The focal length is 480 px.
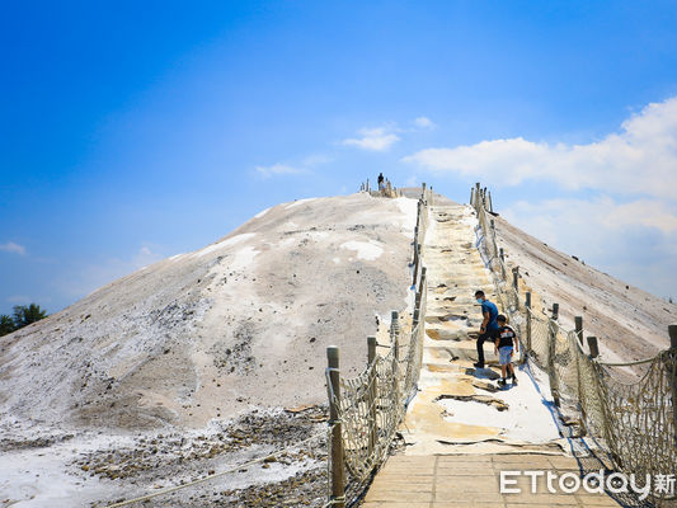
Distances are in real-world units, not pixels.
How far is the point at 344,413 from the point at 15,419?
9.70m

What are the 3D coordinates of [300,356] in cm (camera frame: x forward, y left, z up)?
(1113, 87, -236)

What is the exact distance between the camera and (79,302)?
19.2 m

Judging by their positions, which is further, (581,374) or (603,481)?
(581,374)

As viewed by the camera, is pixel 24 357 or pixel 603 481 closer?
pixel 603 481

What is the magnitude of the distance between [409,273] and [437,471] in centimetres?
984

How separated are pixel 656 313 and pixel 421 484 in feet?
62.8

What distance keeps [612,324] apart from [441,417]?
34.8 ft

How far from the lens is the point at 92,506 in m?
6.66

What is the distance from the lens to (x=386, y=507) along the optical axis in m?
4.08

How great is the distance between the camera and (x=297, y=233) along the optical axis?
57.7ft

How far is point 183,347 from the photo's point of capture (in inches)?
457

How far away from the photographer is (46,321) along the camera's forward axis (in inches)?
687

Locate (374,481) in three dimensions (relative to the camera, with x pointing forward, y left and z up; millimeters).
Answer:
(4652, -346, -2208)

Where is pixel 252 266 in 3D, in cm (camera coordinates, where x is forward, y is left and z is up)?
(1490, 265, -38)

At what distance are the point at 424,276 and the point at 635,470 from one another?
688 centimetres

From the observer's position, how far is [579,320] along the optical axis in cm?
599

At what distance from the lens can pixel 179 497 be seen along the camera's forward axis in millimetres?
6705

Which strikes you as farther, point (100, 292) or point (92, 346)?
point (100, 292)

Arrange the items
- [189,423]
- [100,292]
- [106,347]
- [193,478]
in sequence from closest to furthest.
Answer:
[193,478], [189,423], [106,347], [100,292]

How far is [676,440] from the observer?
3.68 m

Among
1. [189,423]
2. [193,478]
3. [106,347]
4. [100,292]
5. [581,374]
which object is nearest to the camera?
[581,374]

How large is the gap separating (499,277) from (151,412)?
892 centimetres
